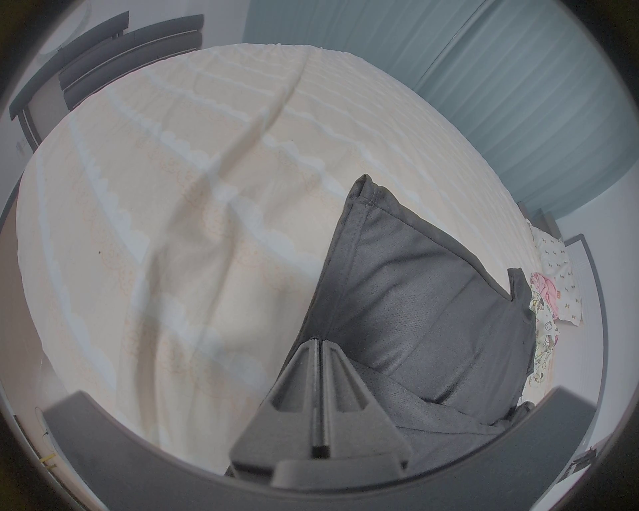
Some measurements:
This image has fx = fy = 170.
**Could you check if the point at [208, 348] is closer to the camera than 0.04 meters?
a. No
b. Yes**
a

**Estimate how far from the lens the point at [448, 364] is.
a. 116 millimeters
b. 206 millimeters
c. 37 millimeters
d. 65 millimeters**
a

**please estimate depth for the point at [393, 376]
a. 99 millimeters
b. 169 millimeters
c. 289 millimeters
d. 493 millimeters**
a

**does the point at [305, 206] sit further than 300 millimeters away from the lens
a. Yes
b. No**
b

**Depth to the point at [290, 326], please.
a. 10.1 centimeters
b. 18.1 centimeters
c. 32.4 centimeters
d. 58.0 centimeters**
a

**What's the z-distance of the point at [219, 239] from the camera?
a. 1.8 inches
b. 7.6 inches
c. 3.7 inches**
c

